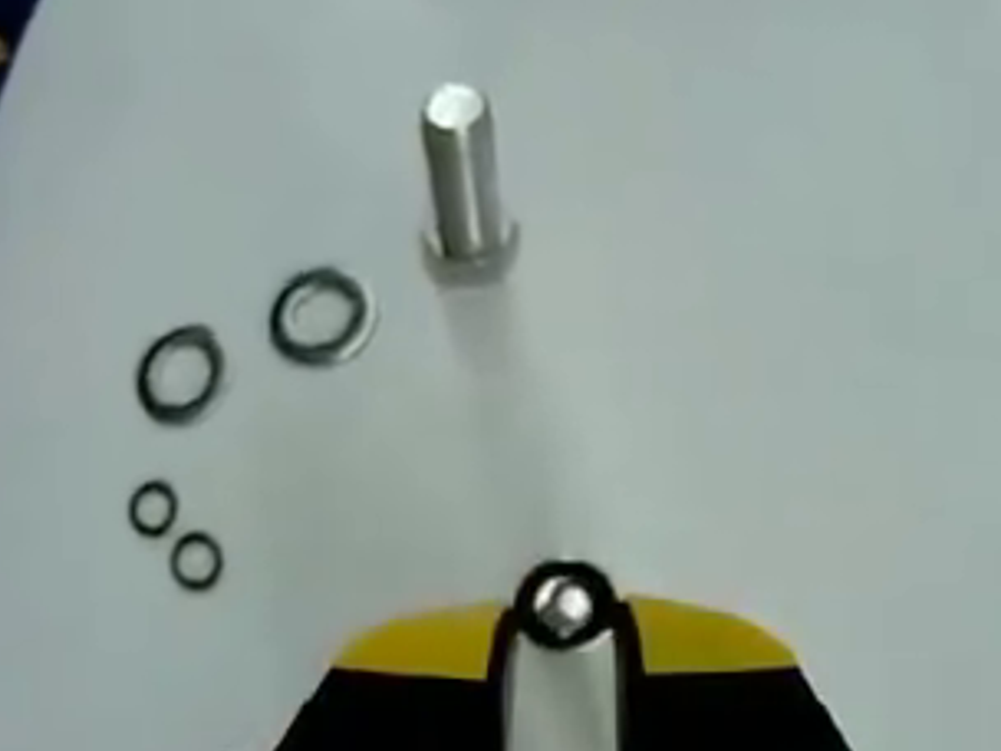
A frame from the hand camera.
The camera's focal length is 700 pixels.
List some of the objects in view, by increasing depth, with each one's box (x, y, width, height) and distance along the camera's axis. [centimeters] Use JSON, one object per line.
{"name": "silver metal bolt", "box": [421, 82, 96, 198], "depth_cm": 21.7}
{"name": "metal ring washer", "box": [270, 267, 105, 99], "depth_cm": 22.4}

